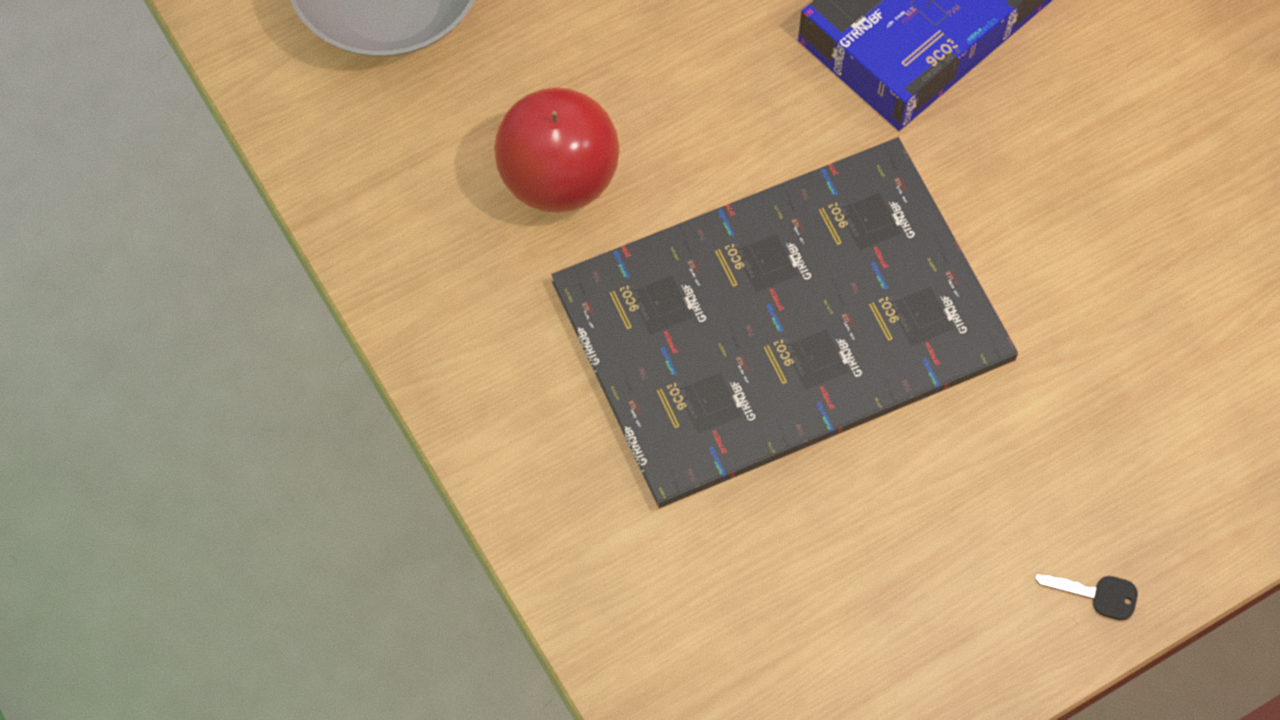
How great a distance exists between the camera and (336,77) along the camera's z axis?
57.44 inches

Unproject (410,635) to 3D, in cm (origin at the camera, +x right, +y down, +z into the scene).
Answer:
(-19.5, 23.5, 196.2)

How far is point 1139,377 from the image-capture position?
1376 mm

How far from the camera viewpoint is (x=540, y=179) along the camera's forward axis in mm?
1367

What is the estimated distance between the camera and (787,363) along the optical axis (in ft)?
4.485

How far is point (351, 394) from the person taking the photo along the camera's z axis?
2051mm

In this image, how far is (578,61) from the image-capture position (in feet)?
4.802

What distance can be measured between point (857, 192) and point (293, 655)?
775 mm

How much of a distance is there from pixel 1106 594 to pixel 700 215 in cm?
33.2

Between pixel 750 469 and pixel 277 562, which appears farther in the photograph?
pixel 277 562

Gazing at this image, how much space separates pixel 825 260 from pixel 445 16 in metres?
0.293

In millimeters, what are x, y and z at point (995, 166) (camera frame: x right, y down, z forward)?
(221, -120, 1434)

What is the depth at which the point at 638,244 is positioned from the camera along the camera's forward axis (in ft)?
4.588

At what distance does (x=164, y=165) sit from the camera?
2144 millimetres

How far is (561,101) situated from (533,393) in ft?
0.574

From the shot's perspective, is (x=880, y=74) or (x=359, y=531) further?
(x=359, y=531)
